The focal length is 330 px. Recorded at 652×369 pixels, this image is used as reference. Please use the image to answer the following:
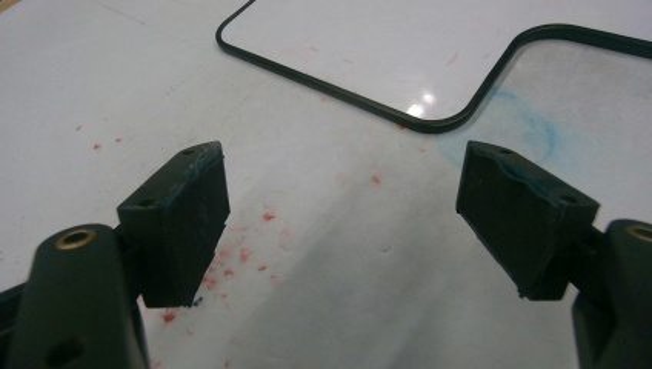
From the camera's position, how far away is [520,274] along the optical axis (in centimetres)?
7.9

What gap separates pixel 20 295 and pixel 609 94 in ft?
0.648

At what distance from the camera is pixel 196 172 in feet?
0.288

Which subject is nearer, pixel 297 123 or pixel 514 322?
pixel 514 322

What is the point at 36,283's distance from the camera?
2.32 inches

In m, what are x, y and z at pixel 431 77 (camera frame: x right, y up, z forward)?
(0.048, 0.049, 0.153)

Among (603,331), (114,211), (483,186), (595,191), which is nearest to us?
(603,331)

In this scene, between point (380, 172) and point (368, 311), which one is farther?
point (380, 172)

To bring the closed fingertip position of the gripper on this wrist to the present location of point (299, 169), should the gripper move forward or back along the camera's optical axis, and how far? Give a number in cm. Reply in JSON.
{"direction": "forward", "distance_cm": 3.7}

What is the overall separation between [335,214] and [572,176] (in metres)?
0.088

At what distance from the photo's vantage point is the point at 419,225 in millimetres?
122

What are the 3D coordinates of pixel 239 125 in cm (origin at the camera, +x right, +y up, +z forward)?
(-4.3, 2.9, 16.4)

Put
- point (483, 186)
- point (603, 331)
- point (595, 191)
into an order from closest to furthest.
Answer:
point (603, 331)
point (483, 186)
point (595, 191)

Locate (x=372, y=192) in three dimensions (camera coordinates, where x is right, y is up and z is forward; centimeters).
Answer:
(1.8, -0.3, 13.2)

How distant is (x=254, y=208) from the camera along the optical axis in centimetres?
13.8

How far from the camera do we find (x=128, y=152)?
0.169 metres

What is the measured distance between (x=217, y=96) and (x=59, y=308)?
5.64 inches

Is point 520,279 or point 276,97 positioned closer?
point 520,279

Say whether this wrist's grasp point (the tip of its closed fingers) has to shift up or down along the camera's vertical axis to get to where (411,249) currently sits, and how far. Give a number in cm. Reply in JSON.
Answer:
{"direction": "down", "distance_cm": 2.8}

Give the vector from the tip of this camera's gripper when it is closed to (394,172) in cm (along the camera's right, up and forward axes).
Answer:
(2.3, 0.0, 2.8)

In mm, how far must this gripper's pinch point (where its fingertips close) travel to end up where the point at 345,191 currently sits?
28

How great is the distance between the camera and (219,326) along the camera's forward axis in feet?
0.380

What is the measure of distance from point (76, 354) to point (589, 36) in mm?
207

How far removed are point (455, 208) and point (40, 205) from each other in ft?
0.622

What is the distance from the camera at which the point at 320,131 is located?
0.503ft

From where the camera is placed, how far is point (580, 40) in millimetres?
152

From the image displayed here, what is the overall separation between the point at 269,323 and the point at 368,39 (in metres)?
0.145
